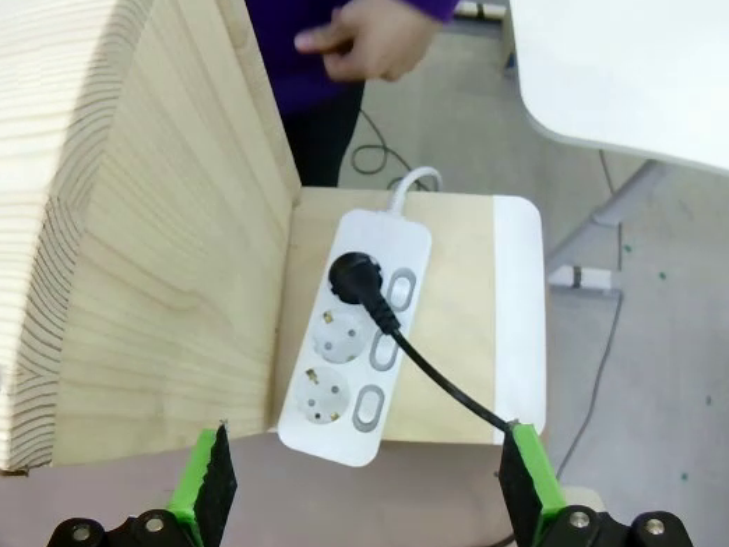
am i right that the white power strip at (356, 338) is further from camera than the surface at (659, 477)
no
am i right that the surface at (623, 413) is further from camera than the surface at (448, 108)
no
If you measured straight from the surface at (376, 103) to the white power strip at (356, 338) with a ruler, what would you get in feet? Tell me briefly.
Straight line: 4.2 feet.
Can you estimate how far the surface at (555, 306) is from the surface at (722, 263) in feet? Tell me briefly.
About 2.1 feet, straight-line.
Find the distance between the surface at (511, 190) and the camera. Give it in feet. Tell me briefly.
Somewhere near 4.6 feet.
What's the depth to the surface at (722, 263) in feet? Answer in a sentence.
The camera is 4.4 feet from the surface at (722, 263).
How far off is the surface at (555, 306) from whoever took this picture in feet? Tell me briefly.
4.4 feet or so.
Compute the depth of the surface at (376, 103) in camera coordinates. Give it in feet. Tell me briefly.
Looks like 4.9 feet.
